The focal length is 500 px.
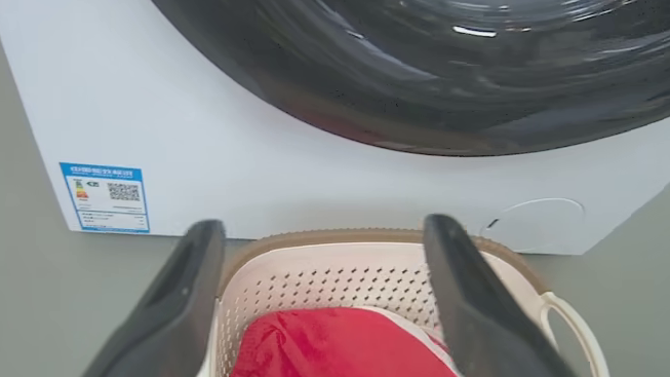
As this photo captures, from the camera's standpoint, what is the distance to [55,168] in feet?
1.639

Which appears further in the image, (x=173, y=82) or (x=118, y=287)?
(x=118, y=287)

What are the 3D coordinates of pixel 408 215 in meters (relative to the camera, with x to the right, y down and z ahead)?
(0.085, 0.030, 0.582)

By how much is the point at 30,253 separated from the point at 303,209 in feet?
1.046

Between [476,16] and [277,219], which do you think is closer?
[476,16]

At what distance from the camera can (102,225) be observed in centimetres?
57.5

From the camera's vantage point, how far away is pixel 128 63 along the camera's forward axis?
1.310 feet

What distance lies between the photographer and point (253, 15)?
0.340m

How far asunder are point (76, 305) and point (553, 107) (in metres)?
0.517

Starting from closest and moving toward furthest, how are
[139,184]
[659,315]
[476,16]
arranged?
[476,16] → [139,184] → [659,315]

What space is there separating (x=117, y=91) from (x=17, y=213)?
0.287 metres

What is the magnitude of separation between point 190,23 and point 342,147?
19.3cm

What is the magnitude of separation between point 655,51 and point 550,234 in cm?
31.8

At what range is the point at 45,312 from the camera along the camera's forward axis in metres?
0.532

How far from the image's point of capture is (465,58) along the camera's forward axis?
1.267 feet

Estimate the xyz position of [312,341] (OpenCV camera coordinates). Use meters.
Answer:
(-0.022, 0.149, 0.491)

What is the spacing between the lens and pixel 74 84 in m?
0.417

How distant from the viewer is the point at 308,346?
1.594 feet

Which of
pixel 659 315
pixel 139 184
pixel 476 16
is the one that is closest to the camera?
pixel 476 16

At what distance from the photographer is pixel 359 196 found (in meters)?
0.551

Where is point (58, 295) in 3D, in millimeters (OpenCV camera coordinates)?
(-304, 117, 547)

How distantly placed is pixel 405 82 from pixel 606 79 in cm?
15.9

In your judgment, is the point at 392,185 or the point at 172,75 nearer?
the point at 172,75
